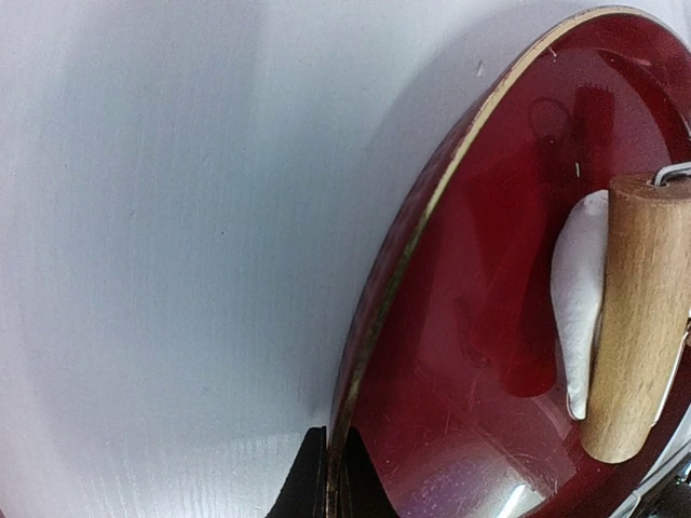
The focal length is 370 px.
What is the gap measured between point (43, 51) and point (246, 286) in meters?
0.08

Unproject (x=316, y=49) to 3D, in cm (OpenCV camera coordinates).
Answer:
(-0.5, -5.0, 8.1)

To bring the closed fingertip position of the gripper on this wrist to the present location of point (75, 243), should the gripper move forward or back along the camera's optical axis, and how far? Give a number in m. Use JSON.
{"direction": "back", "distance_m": 0.021}

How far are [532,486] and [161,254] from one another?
0.19m

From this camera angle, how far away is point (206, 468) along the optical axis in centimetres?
9.4

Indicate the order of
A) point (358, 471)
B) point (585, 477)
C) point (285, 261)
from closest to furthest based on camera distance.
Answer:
1. point (358, 471)
2. point (285, 261)
3. point (585, 477)

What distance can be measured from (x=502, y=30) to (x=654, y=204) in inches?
2.75

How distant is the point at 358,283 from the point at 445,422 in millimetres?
58

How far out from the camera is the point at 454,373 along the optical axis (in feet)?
0.35

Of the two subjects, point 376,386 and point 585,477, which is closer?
point 376,386

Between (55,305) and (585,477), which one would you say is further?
(585,477)

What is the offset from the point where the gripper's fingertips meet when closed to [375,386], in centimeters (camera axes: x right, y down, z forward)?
(1.1, -1.4, 0.4)

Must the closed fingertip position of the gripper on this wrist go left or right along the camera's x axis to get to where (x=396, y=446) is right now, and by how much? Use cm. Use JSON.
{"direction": "right", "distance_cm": 1.9}

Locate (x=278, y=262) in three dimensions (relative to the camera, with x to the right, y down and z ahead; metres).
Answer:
(-0.014, 0.003, 0.089)

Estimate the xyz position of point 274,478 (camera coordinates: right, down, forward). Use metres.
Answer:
(-0.020, 0.073, 0.102)

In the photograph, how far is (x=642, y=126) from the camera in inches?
4.51

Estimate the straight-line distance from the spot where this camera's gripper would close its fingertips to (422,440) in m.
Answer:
0.03

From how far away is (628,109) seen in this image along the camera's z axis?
11.0 centimetres

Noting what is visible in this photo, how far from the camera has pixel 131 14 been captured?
6.6cm

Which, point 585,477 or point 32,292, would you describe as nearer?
point 32,292

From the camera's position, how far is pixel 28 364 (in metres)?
0.07

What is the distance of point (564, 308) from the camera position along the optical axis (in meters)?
0.10

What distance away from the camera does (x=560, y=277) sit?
0.10m

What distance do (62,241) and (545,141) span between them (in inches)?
5.48

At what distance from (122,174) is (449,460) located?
135mm

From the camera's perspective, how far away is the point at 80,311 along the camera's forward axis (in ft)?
0.25

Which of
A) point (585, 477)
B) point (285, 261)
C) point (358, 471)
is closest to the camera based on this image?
point (358, 471)
